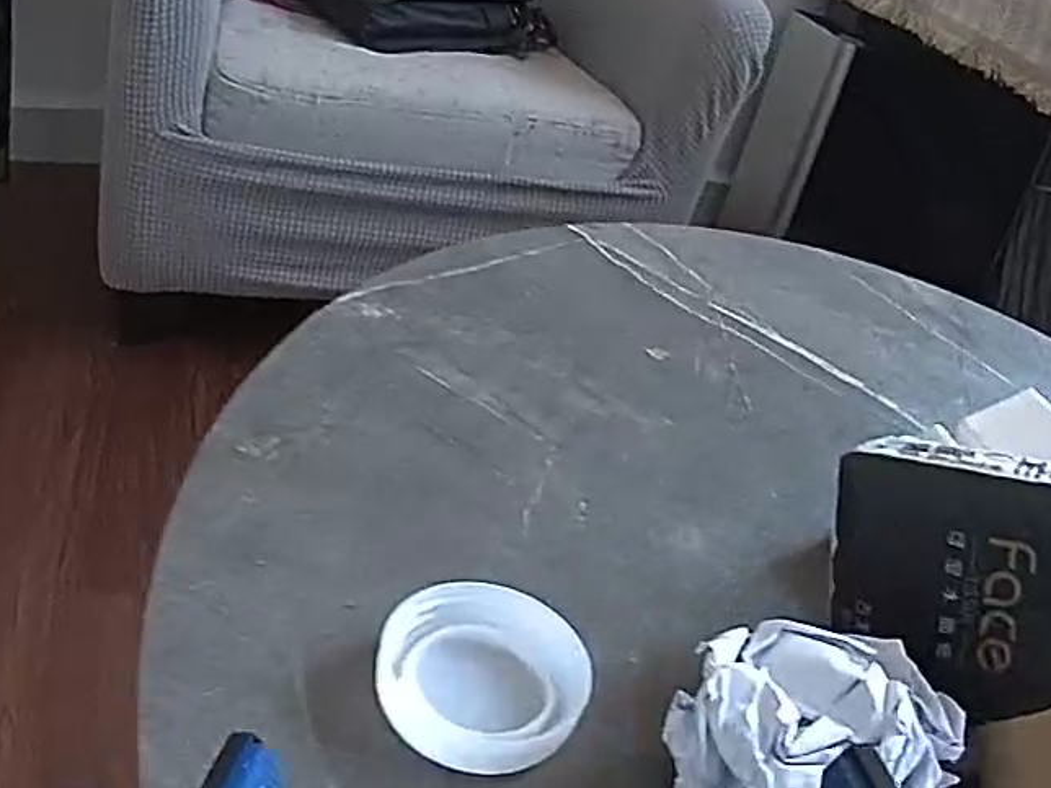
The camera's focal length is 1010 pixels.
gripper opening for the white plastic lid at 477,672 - 4.2 cm
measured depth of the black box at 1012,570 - 18.6 cm
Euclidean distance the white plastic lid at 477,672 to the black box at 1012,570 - 10.9 cm
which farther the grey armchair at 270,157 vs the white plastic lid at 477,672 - The grey armchair
